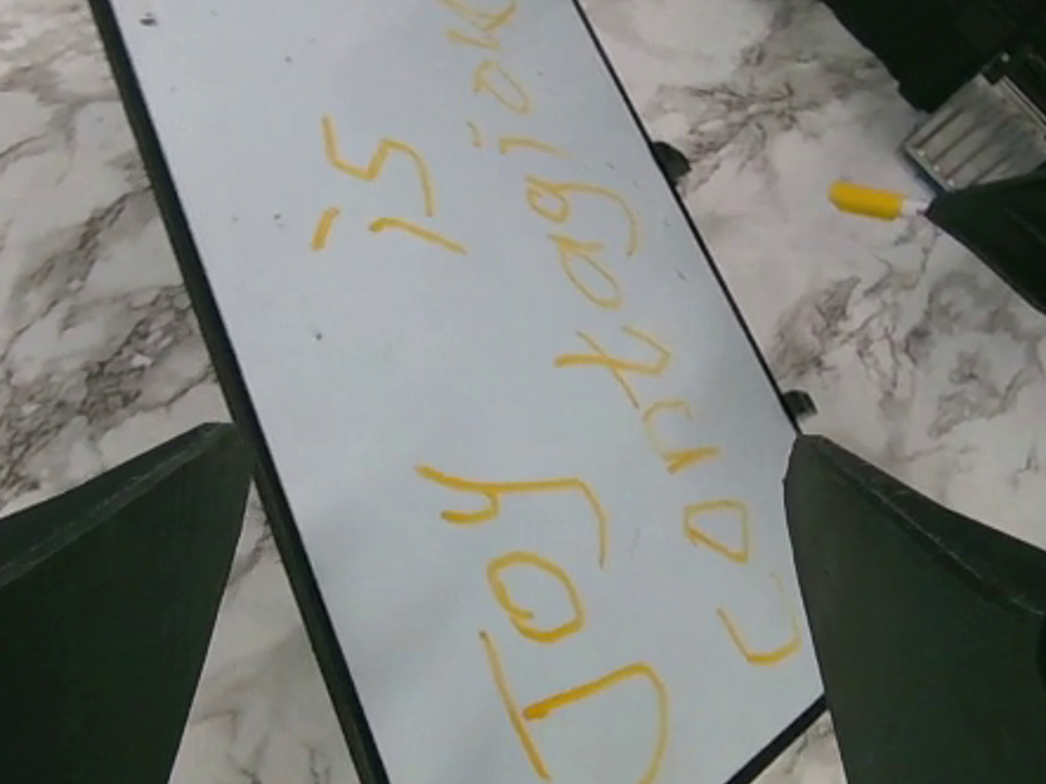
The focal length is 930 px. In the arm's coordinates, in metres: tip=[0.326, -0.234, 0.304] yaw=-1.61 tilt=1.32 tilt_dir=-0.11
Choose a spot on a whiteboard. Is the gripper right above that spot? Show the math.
Whiteboard: pixel (494, 371)
Spot straight below the gripper: (398, 585)
Offset right in the picture ≈ 0.034 m
Offset up in the picture ≈ 0.081 m
Picture right, in the arm's axes = (cos(yaw), sin(yaw)) = (cos(-1.61), sin(-1.61)) = (-0.039, -0.999)
Picture up, in the arm's axes = (-sin(yaw), cos(yaw)) = (0.999, -0.039)
Move = offset right * picture right + offset up * picture up = 0.034 * (-0.039, -0.999) + 0.081 * (0.999, -0.039) = (0.080, -0.037) m
Goal = tip + move = (0.326, -0.234) + (0.080, -0.037) = (0.406, -0.271) m
Distance to move = sqrt(0.080^2 + (-0.037)^2) = 0.088 m
Lined up (within 0.02 m)? 0.088 >= 0.02, so no
